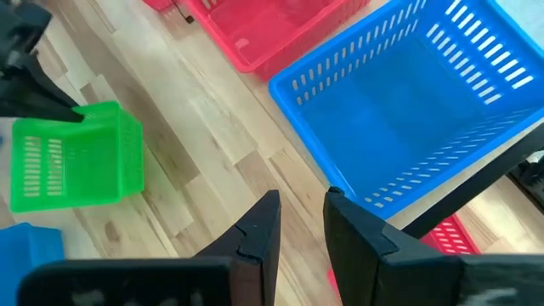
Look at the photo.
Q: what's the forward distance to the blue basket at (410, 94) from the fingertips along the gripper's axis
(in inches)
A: 5.2 in
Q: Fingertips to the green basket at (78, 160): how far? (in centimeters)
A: 41.2 cm
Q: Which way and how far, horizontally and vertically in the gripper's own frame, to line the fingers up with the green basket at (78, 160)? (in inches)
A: 11.7 in left / 3.6 in down
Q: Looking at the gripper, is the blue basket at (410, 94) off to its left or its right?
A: right
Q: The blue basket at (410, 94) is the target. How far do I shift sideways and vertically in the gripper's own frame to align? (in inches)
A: 3.9 in right / 0.9 in up
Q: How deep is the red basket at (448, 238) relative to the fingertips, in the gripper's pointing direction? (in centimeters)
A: 16.8 cm
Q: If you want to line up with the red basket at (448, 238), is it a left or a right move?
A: right
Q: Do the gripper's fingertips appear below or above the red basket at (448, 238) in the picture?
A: above
